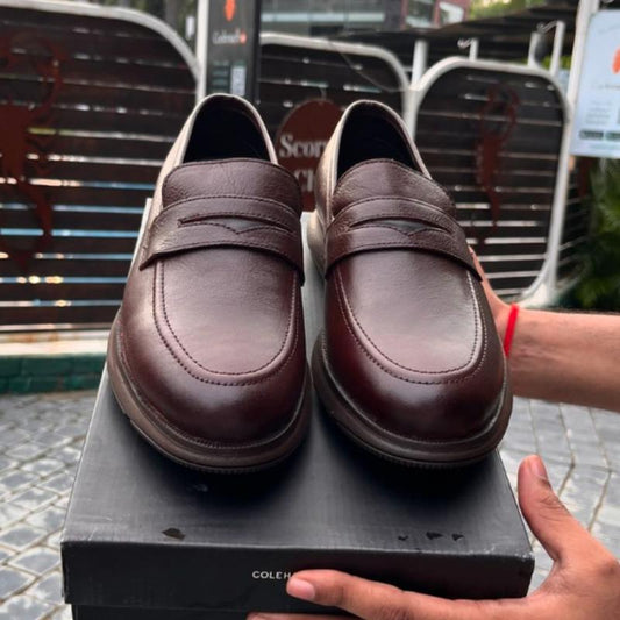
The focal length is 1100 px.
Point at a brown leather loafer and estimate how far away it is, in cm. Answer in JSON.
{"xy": [216, 301], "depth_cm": 57.8}
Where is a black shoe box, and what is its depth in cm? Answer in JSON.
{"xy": [278, 525], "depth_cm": 53.5}
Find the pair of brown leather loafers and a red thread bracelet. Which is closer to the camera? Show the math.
Pair of brown leather loafers: pixel (251, 301), depth ≈ 58.4 cm
Red thread bracelet: pixel (510, 328), depth ≈ 84.4 cm
Compare the depths: 58.4 < 84.4
Closer to the camera: pair of brown leather loafers
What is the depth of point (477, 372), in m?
0.55
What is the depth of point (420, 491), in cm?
55.2
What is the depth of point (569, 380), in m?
0.82
